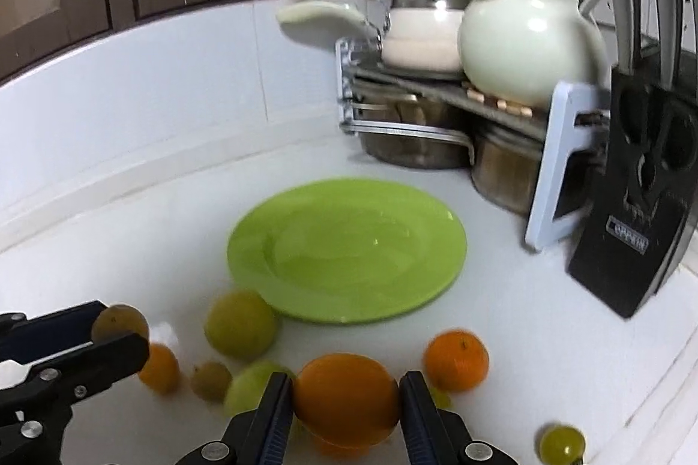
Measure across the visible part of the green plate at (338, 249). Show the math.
Real size ≈ 21.7 cm
Edge pixels: (227, 250), (466, 250)
Size in pixels = 466 − 227 = 239 px
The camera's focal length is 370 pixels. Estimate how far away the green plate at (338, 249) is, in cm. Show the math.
Distance from the camera = focal length × real size / size in pixels = 370 × 21.7 / 239 = 33.6 cm
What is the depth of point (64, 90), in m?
0.367
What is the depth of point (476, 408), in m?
0.221
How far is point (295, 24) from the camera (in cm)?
47.0
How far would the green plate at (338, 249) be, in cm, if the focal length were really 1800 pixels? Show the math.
Distance from the camera = focal length × real size / size in pixels = 1800 × 21.7 / 239 = 163.4 cm
